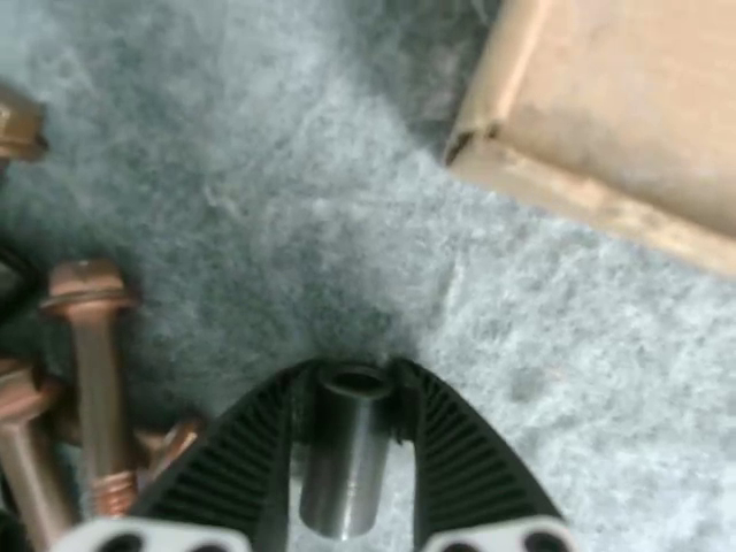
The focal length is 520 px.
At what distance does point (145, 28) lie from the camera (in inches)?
4.37

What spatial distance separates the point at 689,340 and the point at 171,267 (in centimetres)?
11.6

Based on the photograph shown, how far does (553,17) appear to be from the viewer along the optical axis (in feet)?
0.351

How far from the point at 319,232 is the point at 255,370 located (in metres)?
0.035

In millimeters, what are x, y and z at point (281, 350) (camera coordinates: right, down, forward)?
(-23, 17, 119)

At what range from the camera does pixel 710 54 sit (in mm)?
107

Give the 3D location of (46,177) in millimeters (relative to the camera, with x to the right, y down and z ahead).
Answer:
(-75, -22, 116)

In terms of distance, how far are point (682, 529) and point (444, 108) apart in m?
0.110

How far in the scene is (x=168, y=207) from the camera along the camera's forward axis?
116 millimetres

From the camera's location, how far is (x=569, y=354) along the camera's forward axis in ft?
0.380

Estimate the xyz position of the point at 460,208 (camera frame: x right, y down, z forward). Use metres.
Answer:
(0.017, -0.015, 0.113)

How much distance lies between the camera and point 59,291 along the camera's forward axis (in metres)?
0.106

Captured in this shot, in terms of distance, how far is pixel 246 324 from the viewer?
118mm

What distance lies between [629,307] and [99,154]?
0.121 meters

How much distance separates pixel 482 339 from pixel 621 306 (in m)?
0.031

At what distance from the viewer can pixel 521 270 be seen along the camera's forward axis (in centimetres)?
11.4

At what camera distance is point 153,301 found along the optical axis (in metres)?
0.118

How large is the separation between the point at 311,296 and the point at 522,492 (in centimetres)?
6.0
